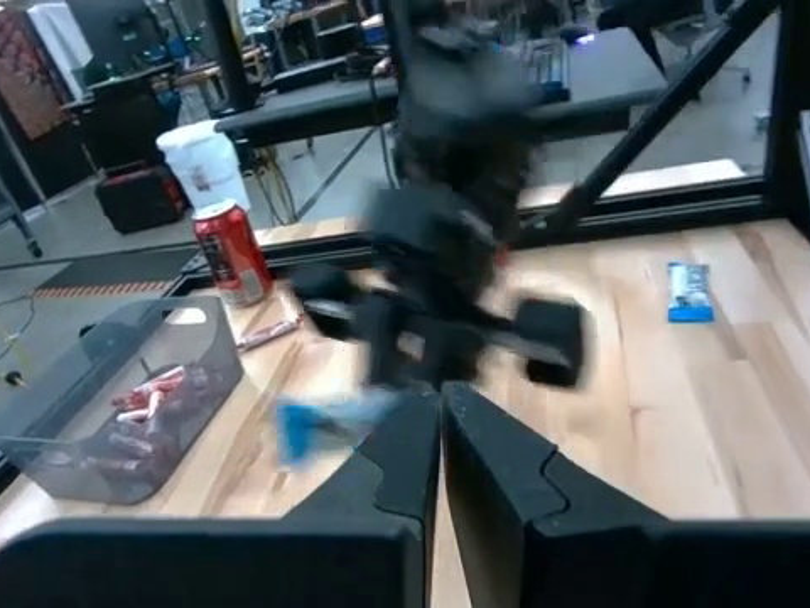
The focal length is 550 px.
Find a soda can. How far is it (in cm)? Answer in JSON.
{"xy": [233, 254], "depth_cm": 64.9}
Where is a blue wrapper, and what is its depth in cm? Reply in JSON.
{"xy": [691, 298], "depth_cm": 47.1}
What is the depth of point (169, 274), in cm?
326.0
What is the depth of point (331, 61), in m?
1.140
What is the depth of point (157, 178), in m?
3.837
